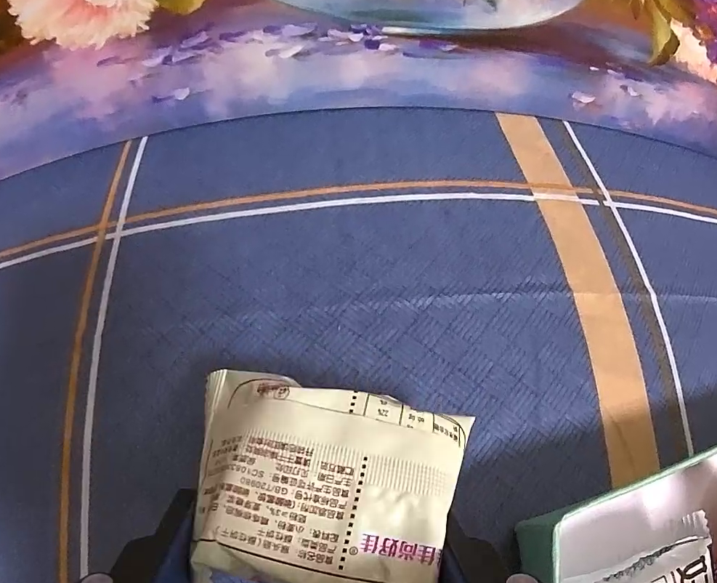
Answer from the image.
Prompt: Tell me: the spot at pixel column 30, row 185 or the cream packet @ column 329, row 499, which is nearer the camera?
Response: cream packet @ column 329, row 499

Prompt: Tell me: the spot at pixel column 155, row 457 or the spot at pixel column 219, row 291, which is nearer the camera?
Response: spot at pixel column 155, row 457

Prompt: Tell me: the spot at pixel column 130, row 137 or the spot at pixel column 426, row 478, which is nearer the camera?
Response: spot at pixel column 426, row 478

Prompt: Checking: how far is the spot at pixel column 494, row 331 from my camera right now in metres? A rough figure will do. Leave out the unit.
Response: 0.16

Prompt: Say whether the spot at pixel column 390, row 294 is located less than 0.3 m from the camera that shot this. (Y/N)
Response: Y

